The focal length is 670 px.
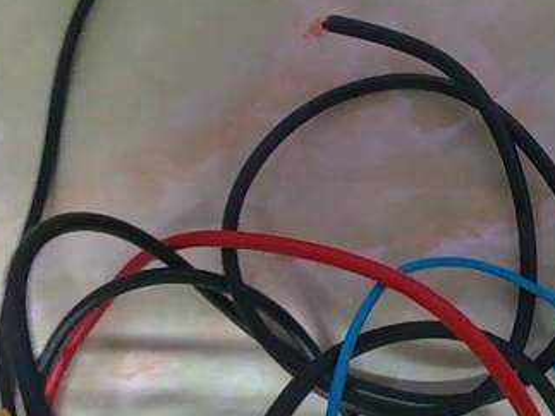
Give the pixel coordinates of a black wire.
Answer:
[76, 35]

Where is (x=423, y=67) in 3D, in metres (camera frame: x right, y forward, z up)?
(0.030, 0.134, 0.029)

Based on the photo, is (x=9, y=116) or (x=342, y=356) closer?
(x=342, y=356)

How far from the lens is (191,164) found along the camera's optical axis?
0.488ft

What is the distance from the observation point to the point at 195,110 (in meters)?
0.148

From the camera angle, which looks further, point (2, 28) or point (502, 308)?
point (2, 28)

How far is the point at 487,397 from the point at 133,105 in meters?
0.097

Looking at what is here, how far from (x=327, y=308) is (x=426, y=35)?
0.199ft

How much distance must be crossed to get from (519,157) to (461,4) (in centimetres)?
3.3

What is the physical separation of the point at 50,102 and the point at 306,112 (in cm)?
6.0

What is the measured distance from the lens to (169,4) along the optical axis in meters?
0.148

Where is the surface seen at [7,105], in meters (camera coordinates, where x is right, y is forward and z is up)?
(-0.062, 0.160, 0.024)

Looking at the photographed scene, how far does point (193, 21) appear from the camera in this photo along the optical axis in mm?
147

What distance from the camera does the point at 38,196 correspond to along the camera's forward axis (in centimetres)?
15.8

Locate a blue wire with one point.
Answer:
(471, 263)

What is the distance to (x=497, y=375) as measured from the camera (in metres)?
0.118

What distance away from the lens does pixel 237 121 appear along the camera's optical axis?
5.72 inches

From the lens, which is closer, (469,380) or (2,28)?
(469,380)

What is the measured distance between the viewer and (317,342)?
0.143 m
